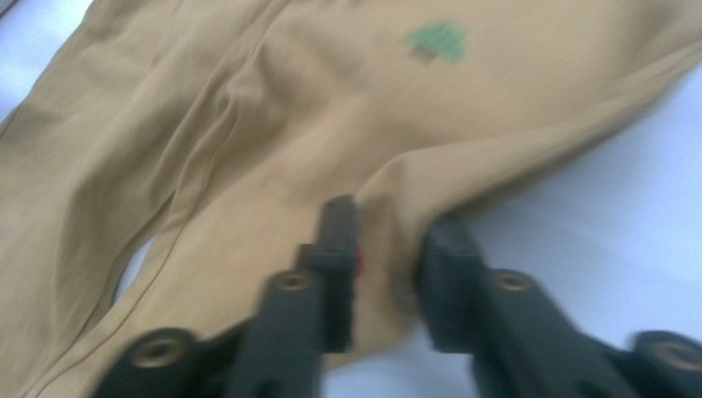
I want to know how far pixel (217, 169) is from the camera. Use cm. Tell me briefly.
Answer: Seen from the camera, pixel (217, 169) lies at a depth of 16.1 cm.
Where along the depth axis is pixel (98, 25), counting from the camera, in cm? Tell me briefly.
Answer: From the viewpoint of this photo, pixel (98, 25) is 23.8 cm away.
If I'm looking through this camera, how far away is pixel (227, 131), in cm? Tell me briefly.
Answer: The range from the camera to pixel (227, 131) is 15.4 cm.
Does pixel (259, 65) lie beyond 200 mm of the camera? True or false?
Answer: False.
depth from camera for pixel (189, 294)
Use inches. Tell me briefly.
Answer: The depth of pixel (189, 294) is 5.4 in.
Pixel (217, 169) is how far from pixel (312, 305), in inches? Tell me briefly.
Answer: The segment joining pixel (312, 305) and pixel (217, 169) has a length of 4.5 in.
